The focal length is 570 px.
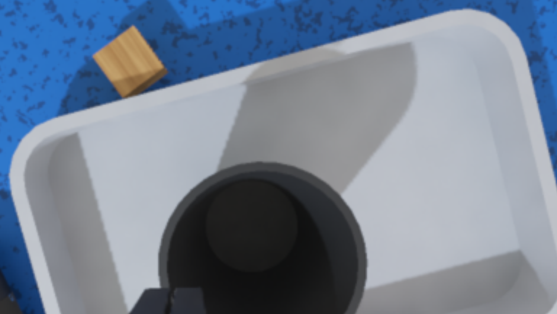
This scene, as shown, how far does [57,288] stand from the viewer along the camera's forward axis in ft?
0.759

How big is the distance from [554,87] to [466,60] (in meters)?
0.044

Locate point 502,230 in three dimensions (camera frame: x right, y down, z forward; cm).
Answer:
(10.2, 3.4, 27.6)

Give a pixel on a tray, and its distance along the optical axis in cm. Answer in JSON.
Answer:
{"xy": [361, 128], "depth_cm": 26.8}

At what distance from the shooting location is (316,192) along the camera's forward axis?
19.7 centimetres

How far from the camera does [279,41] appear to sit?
0.870 ft

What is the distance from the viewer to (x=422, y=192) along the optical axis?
272 mm

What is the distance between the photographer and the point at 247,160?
10.37 inches

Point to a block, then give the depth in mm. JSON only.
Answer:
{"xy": [129, 63], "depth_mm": 238}

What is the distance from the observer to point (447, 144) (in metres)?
0.272

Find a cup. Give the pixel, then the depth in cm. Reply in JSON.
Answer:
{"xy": [267, 260], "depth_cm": 26.3}

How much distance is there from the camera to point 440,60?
269mm

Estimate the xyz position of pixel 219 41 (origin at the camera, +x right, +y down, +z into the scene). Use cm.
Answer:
(-2.7, -5.3, 26.2)

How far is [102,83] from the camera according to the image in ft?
0.847
